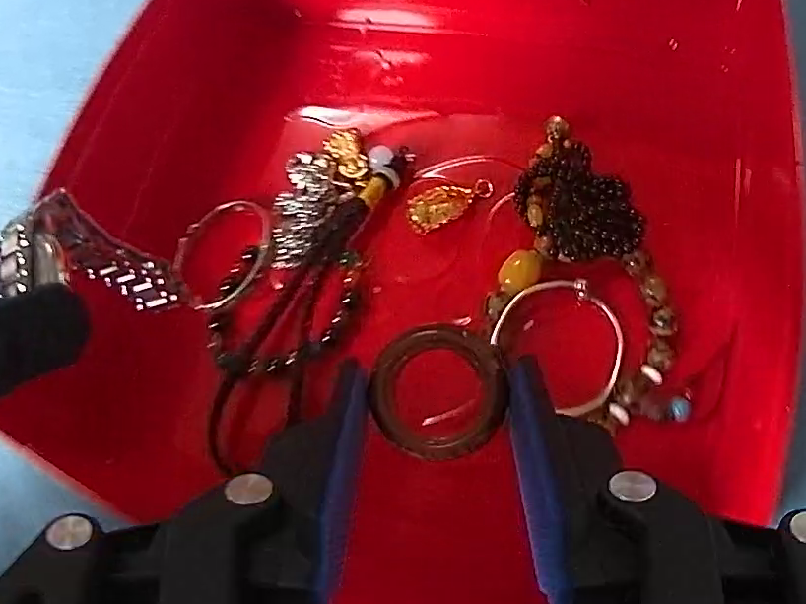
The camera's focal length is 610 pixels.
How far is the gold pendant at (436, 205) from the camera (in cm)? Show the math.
Physical size ≈ 3.4 cm
Opposite edges: (408, 220), (487, 181)
Size in the image = sqrt((487 - 408)^2 + (220 - 181)^2) = 88 px
Distance = focal length * physical size / size in the image = 610 * 3.4 / 88 = 23.6 cm
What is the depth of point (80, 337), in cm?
11.5
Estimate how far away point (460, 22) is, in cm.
26.2
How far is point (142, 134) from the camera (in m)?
0.236
